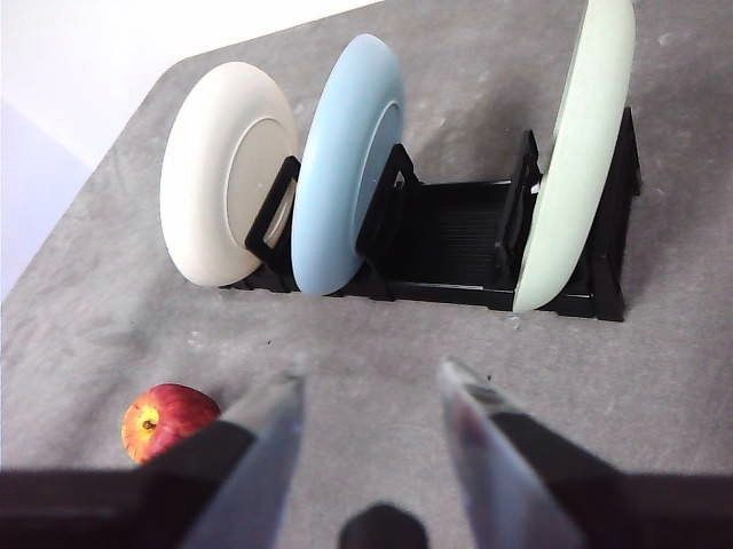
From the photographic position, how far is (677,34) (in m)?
0.451

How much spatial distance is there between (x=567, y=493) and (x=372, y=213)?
0.347 meters

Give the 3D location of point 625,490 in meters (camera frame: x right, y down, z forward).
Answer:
(0.028, 0.024, 0.057)

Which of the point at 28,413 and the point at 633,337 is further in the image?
the point at 28,413

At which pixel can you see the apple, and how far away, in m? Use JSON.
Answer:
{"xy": [170, 422], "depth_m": 0.408}

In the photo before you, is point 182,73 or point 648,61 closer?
point 648,61

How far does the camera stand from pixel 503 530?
83 mm

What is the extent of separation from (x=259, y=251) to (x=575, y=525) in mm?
426

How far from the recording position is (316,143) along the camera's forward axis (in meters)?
0.302

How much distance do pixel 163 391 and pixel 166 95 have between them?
67.1 cm

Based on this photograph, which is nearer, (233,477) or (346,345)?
(233,477)

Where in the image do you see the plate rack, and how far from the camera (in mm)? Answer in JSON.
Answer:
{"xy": [458, 245], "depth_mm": 436}

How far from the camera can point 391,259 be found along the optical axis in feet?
1.432

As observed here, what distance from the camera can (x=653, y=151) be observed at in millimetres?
401

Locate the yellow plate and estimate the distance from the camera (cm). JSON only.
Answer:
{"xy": [223, 172], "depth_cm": 41.5}

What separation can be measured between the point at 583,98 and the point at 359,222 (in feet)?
0.623

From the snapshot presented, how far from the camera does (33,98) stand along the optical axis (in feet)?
4.141

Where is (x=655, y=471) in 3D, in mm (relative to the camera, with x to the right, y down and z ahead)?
(158, 112, 292)

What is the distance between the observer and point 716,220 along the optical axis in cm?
35.1

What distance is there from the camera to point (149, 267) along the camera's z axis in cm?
64.8
